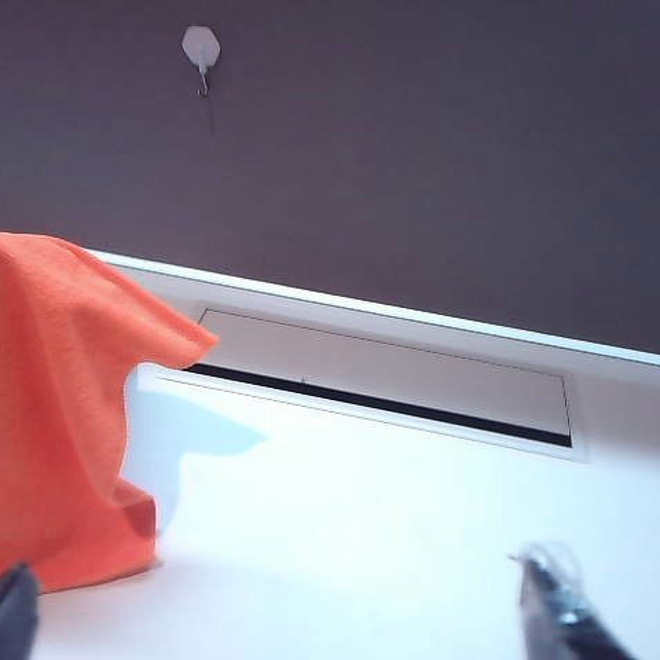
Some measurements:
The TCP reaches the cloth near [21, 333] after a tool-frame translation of 17.4 cm left, 10.4 cm down and 23.2 cm forward.
